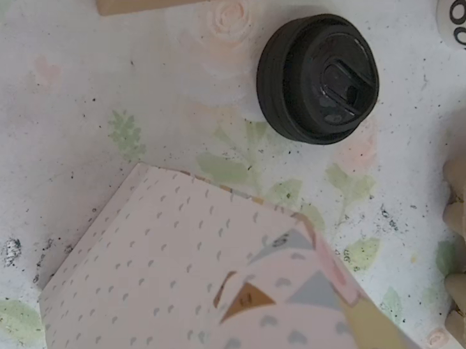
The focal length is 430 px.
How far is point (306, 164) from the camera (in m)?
0.357
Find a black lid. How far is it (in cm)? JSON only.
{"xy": [318, 80], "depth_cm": 30.6}
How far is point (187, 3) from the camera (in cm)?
30.0
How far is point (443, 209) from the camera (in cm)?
41.9
